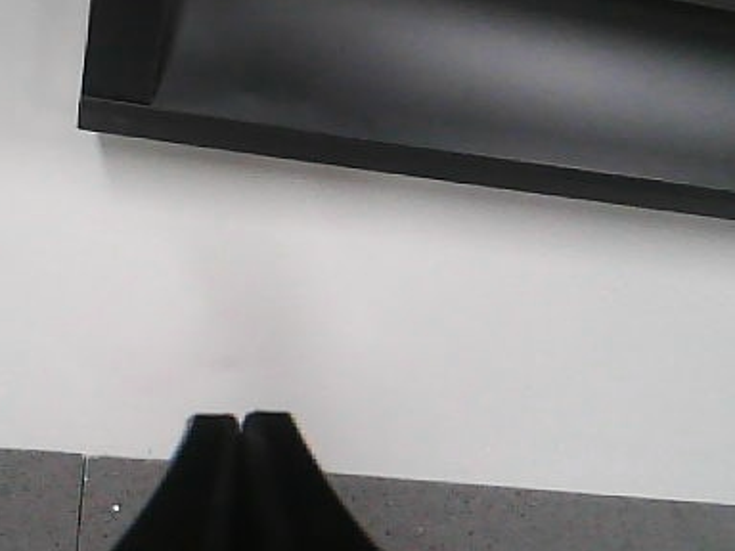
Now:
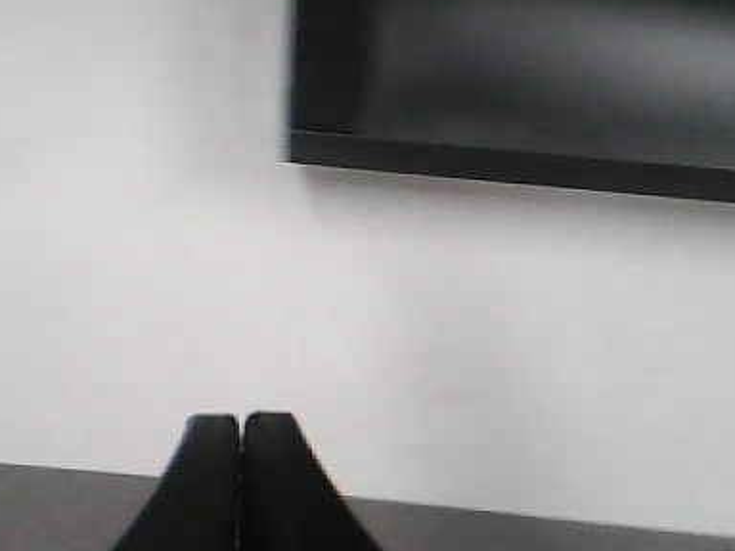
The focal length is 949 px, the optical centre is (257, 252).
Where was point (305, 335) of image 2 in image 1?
[100, 303]
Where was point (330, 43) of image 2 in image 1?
[127, 9]
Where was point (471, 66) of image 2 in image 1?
[269, 43]
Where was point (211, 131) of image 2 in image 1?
[5, 89]
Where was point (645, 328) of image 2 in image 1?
[423, 302]
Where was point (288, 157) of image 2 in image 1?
[82, 124]
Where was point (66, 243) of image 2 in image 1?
out of view
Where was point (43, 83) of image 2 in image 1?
out of view
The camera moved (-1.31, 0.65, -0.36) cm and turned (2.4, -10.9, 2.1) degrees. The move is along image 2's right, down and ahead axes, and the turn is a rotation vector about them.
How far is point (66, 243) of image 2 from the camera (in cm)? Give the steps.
Match in image 1: out of view, so can't triangulate
Depth by eye ~ 60.5 cm
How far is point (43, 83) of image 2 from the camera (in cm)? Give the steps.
Match in image 1: out of view, so can't triangulate
Depth by eye ~ 54.8 cm
